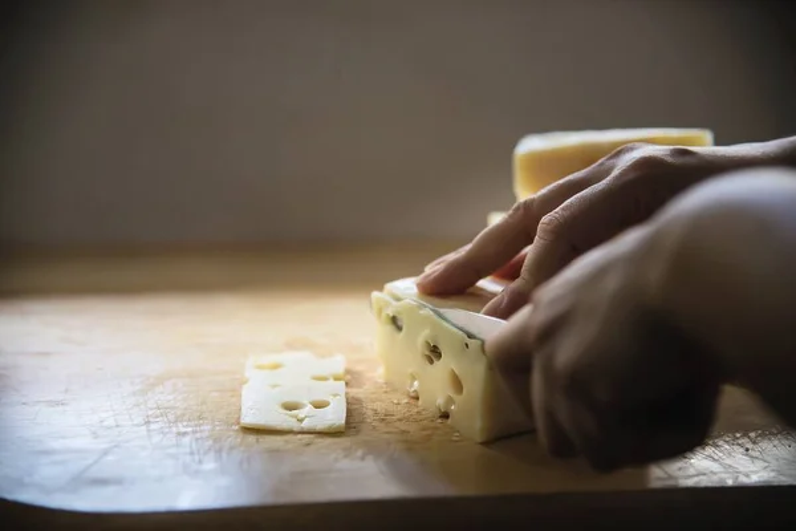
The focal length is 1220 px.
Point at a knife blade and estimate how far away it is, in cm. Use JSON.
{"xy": [471, 321], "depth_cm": 55.4}
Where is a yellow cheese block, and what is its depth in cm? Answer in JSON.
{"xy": [583, 151], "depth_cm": 66.9}
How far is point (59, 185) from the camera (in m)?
0.894
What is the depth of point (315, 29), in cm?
89.8
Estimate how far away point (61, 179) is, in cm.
89.3
